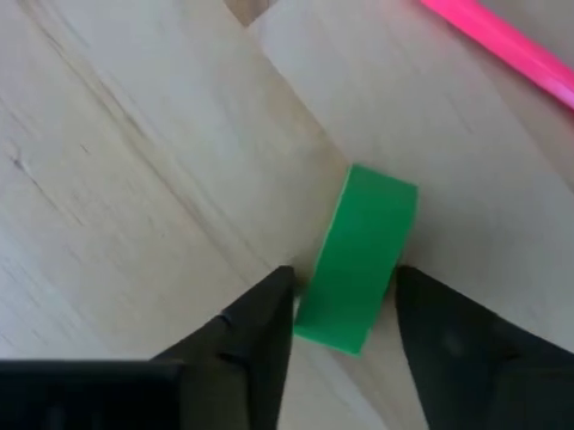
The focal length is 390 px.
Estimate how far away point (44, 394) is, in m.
0.035
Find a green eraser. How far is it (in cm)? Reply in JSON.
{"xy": [356, 259], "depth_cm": 8.5}
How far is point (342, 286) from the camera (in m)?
0.085
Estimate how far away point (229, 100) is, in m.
0.090
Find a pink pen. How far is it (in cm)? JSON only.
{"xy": [553, 87], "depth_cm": 8.5}
